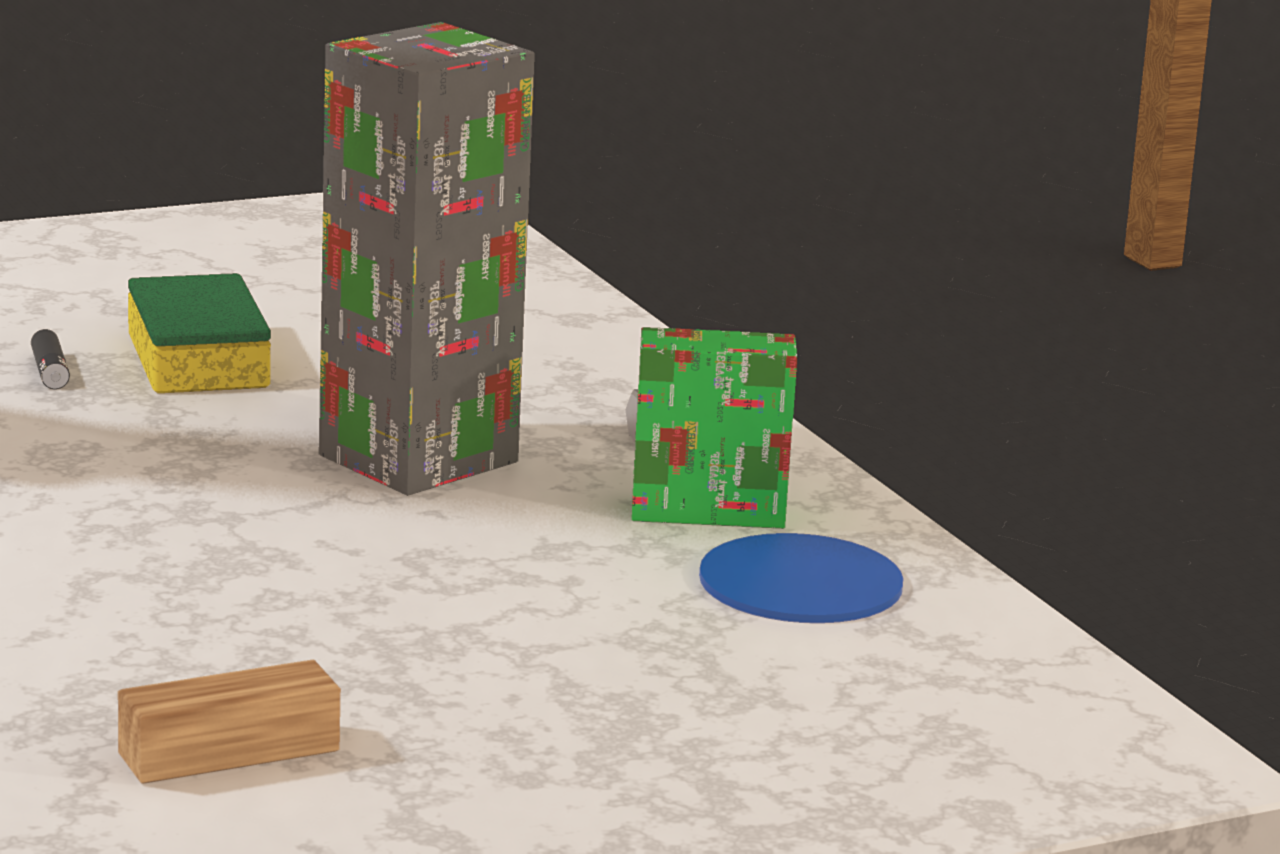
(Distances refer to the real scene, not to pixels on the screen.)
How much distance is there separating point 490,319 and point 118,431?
0.196 meters

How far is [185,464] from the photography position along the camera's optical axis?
1616 millimetres

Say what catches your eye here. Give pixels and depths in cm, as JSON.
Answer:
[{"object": "sponge", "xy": [199, 333], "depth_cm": 169.4}, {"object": "box", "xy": [424, 254], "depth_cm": 155.4}]

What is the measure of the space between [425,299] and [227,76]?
10.343ft

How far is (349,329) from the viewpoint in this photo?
159.5cm

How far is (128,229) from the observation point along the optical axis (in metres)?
1.940

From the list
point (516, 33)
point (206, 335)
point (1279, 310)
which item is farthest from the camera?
point (516, 33)

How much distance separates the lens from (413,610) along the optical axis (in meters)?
1.474

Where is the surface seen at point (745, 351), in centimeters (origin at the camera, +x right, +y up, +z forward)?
(4.8, 3.4, 155.1)

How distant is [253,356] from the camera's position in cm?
170.5

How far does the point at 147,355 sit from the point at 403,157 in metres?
0.237

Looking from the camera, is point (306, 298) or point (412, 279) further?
point (306, 298)

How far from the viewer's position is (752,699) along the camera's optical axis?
55.43 inches

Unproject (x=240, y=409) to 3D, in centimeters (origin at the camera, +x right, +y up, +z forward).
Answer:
(-19.6, 0.9, 168.6)

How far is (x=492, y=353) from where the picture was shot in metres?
1.604

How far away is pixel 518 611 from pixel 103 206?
8.865 feet

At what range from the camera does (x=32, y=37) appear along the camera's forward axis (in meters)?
4.791

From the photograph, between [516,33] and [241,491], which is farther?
[516,33]
